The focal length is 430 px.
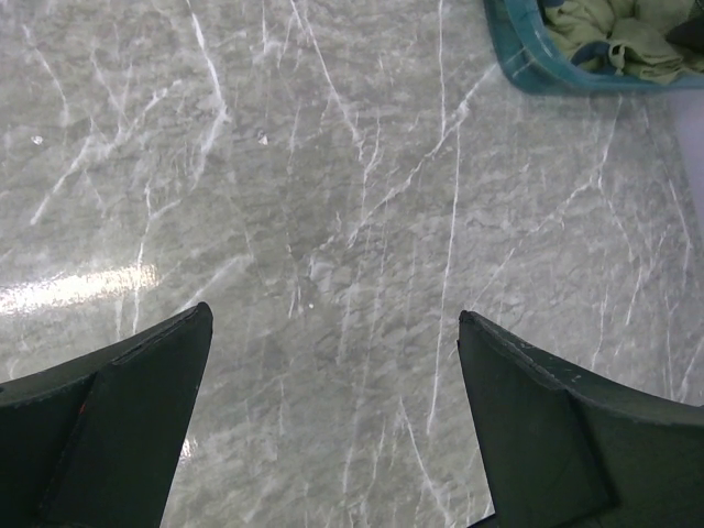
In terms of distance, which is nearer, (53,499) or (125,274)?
(53,499)

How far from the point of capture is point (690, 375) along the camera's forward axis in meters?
0.575

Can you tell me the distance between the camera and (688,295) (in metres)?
0.591

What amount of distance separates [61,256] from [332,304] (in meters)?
0.225

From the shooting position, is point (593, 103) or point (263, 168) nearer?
point (263, 168)

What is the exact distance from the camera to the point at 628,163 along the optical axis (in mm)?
575

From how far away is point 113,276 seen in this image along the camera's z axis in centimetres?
34.2

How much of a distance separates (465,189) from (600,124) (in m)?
0.243

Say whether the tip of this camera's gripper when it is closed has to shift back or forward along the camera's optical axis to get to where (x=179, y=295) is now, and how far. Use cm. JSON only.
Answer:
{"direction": "forward", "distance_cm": 20.9}

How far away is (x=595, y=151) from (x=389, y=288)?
0.352 metres

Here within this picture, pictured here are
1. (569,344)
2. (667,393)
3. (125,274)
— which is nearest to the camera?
(125,274)

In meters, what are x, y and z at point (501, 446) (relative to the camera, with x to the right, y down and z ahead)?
(0.039, 0.046, 0.110)

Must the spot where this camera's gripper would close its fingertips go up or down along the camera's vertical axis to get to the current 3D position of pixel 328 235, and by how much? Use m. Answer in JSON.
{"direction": "up", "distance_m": 0.047}

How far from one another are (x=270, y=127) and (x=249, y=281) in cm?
14.5

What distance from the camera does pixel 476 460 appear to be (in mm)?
444

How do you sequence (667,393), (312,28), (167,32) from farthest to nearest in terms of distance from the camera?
(667,393) > (312,28) > (167,32)

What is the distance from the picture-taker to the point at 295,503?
1.229ft

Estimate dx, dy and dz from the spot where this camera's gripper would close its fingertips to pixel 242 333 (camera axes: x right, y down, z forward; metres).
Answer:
(-0.087, 0.040, 0.223)

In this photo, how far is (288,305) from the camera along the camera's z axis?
0.390 metres

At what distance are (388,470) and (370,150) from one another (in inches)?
12.35

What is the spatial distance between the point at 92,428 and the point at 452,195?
430 millimetres

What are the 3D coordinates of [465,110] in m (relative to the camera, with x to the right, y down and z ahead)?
(0.130, -0.177, 0.485)

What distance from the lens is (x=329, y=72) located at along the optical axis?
16.87 inches

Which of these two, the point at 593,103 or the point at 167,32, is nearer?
the point at 167,32

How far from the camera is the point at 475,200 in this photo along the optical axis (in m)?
0.477

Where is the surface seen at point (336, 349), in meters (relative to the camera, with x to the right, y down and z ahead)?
(-0.013, 0.077, 0.402)

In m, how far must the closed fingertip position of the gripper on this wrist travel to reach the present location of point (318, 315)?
0.252
